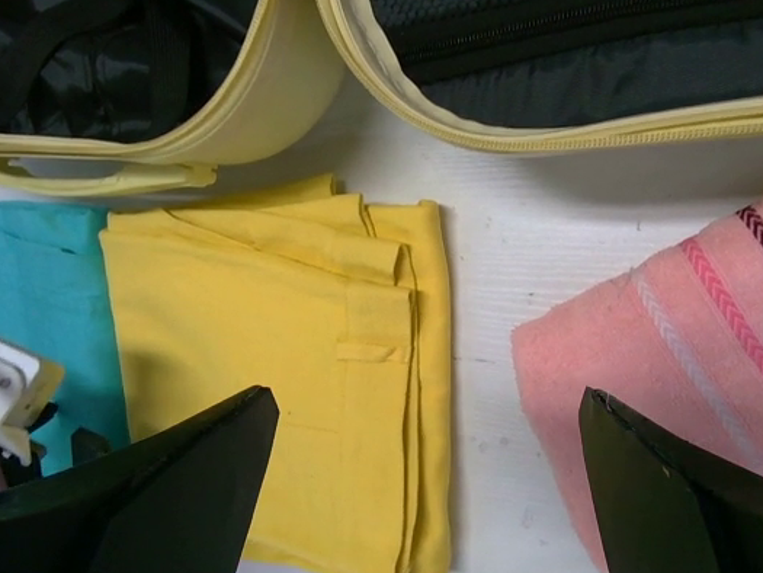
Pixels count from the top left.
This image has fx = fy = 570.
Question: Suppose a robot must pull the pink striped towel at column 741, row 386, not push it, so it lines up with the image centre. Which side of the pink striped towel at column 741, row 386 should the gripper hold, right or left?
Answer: left

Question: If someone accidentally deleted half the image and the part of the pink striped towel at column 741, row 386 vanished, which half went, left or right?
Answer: right

